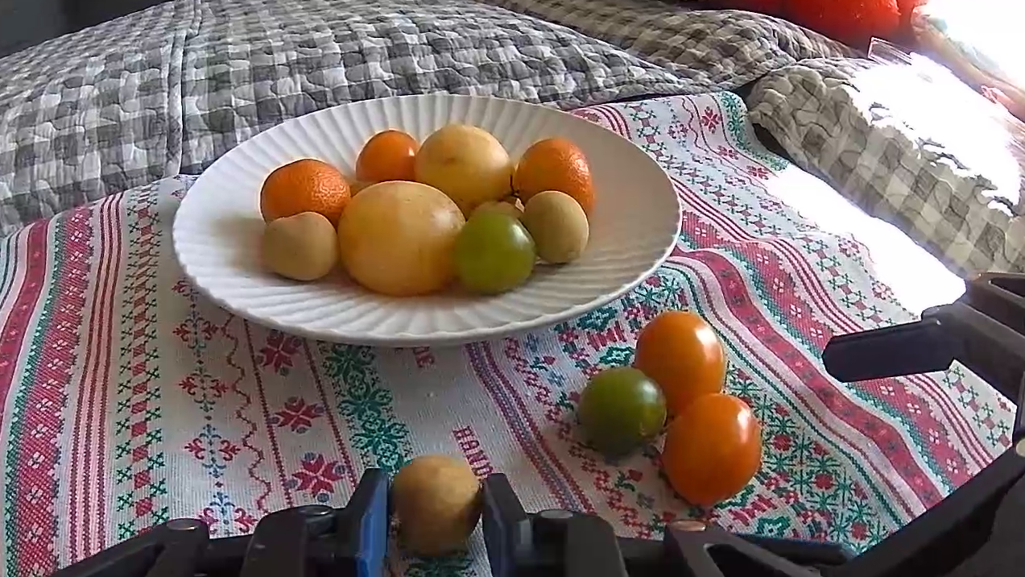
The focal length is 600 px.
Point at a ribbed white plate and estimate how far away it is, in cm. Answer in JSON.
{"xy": [227, 272], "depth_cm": 20.6}
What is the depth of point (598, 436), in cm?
18.0
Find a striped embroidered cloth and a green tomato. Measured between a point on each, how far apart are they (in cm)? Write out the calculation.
Striped embroidered cloth: pixel (74, 361), depth ≈ 21.7 cm
Green tomato: pixel (622, 409), depth ≈ 17.6 cm
Difference in the image plane ≈ 20.7 cm
Depth difference = 21.7 − 17.6 = 4.1 cm
Total distance = √(difference in the image plane² + depth difference²) = √(20.7² + 4.1²) = 21.1 cm
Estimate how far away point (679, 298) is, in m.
0.230
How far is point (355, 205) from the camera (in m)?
0.223
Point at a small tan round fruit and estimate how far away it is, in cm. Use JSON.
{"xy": [436, 504], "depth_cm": 14.1}
